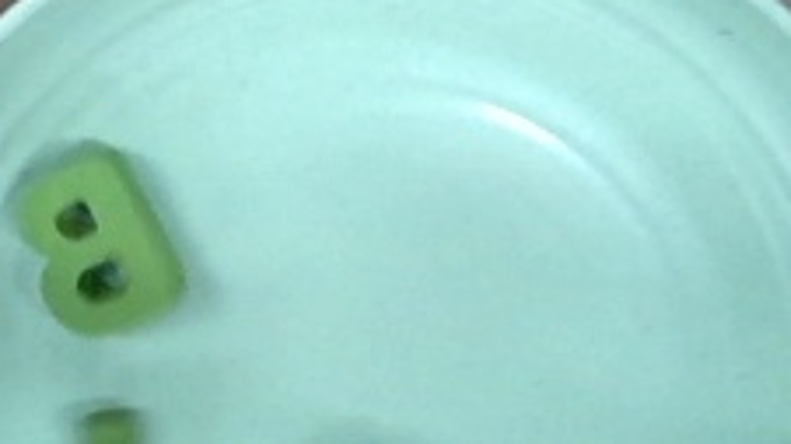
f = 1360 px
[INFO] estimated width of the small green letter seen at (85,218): 2.3 cm
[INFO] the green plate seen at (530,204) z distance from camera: 24.8 cm
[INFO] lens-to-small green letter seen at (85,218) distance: 24.4 cm
